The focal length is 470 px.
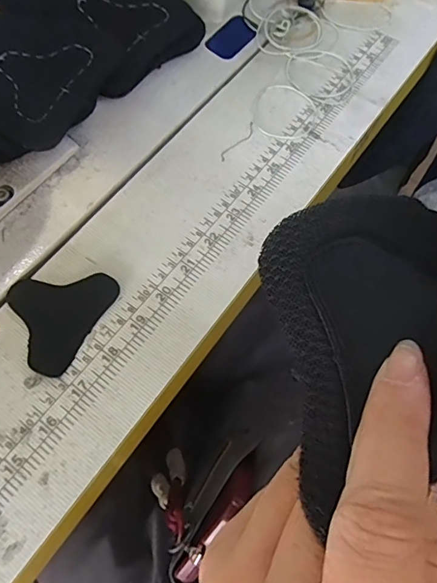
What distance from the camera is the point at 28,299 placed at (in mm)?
299

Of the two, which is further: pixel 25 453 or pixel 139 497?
pixel 139 497

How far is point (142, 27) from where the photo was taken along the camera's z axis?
1.137 feet

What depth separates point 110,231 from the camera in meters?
0.322

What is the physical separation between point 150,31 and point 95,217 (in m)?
0.152

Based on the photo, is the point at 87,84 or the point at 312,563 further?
the point at 87,84

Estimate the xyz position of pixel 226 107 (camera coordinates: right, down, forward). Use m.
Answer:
(0.007, -0.149, 0.371)

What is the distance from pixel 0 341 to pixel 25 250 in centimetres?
6.2

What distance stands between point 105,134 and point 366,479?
312 mm

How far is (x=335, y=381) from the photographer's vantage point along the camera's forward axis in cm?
13.2

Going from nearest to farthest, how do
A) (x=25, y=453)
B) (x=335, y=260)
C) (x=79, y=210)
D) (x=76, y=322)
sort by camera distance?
1. (x=335, y=260)
2. (x=25, y=453)
3. (x=76, y=322)
4. (x=79, y=210)

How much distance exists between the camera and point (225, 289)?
0.304 m

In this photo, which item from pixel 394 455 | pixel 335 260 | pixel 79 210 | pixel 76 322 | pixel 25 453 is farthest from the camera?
pixel 79 210

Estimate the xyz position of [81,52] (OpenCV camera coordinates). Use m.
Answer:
(-0.097, -0.170, 0.322)

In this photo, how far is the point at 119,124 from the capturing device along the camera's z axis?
13.79 inches

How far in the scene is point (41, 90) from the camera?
0.315 metres

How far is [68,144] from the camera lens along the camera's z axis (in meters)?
0.333

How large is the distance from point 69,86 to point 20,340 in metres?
0.176

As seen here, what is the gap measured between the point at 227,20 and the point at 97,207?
0.726 ft

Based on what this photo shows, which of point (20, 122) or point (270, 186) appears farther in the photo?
point (270, 186)

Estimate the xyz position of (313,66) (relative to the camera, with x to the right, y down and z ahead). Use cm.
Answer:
(8.2, -19.4, 39.1)

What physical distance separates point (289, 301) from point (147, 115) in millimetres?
263

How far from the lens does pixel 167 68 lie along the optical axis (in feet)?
1.230
